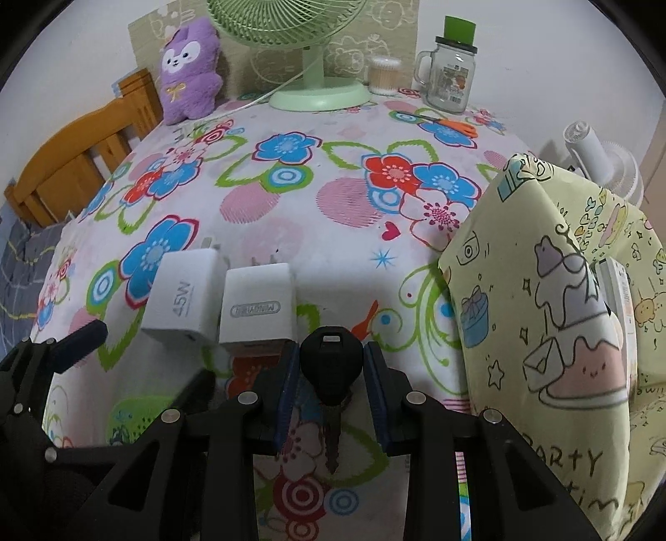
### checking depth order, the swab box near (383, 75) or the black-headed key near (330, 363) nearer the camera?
the black-headed key

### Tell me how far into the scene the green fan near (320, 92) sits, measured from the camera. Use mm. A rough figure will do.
321 mm

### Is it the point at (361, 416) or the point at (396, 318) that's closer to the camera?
the point at (361, 416)

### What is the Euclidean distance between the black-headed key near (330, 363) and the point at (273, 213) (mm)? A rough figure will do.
133 mm

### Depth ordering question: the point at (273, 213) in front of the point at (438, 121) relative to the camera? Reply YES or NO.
YES

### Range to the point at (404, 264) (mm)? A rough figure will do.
170 mm

